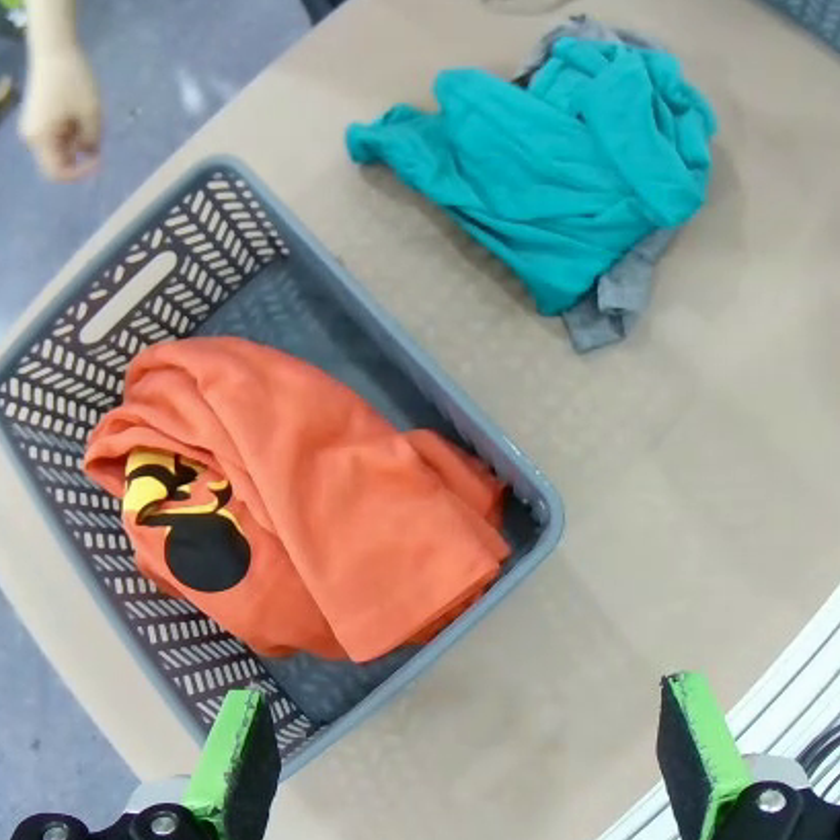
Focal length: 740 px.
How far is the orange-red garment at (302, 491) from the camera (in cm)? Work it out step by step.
True size ≈ 15.8 cm
Opposite edges: (225, 629), (357, 394)
Size in pixels = √((357 − 225)² + (629 − 394)²) = 270 px
Distance = focal length × true size / size in pixels = 740 × 15.8 / 270 = 43.3 cm
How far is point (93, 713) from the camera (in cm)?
49.5
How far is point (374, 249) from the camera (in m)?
0.520
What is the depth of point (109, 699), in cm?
49.4
